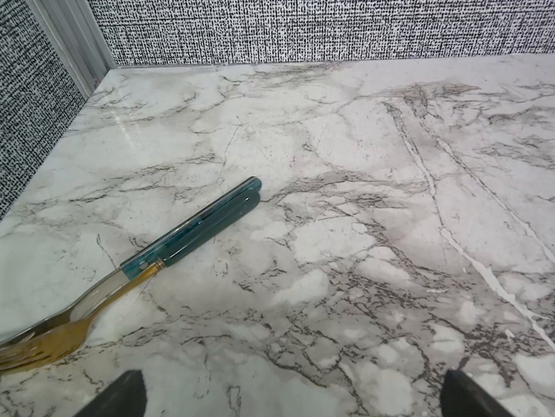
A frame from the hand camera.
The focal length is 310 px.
1. How far is point <134, 176> from point <400, 401>? [inches] A rough figure will do.
Around 10 in, point to point.
2. How far is point <433, 222> from point <540, 159>? [inches] A rough figure will do.
Around 5 in, point to point.
3. How far is point <541, 191> from point <153, 155>? [inches] A rough figure will do.
Around 12 in, point to point.
4. what depth is point <134, 176> at
[inches] A rough figure will do.
About 10 in from the camera.
5. Compute the depth of point <153, 155> in camera coordinates. [inches] A rough figure will do.
It's 11 in away.
